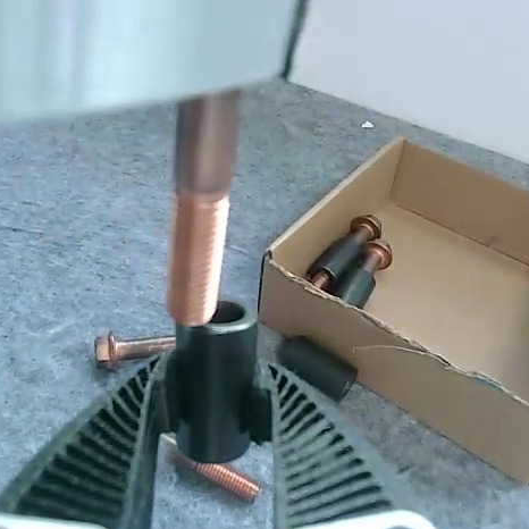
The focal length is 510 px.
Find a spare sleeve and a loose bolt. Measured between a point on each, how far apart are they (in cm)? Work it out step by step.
Spare sleeve: at (317, 366), depth ≈ 25.5 cm
Loose bolt: at (132, 346), depth ≈ 25.8 cm
Gap in the image plane ≈ 9.3 cm
Depth gap = 25.8 - 25.5 = 0.3 cm
Distance = √(gap in the image plane² + depth gap²) = √(9.3² + 0.3²) = 9.3 cm
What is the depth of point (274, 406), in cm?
10.7
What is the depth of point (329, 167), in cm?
40.9
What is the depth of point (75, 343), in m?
0.270
